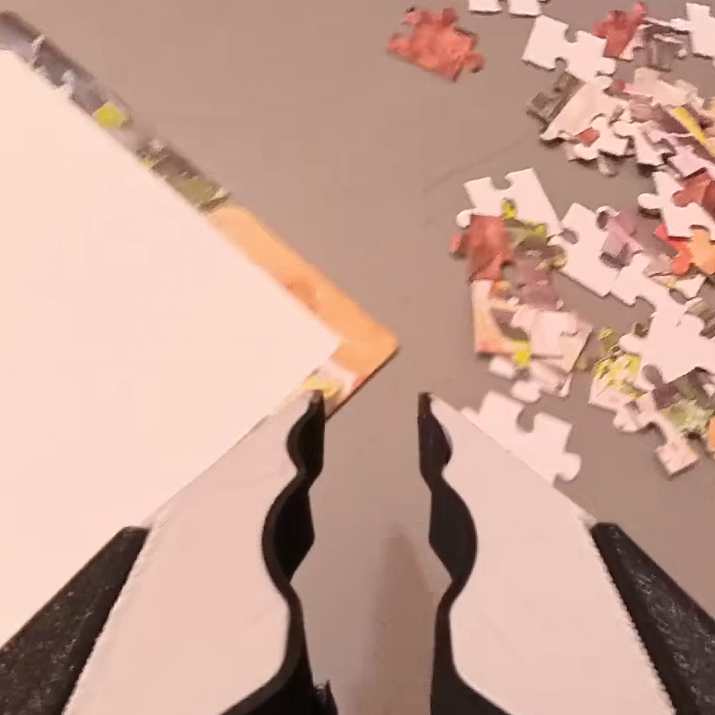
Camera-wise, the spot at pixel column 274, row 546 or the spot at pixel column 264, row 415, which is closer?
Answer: spot at pixel column 274, row 546
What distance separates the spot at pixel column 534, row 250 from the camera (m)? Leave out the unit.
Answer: 0.262
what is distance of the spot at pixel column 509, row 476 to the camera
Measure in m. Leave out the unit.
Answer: 0.102
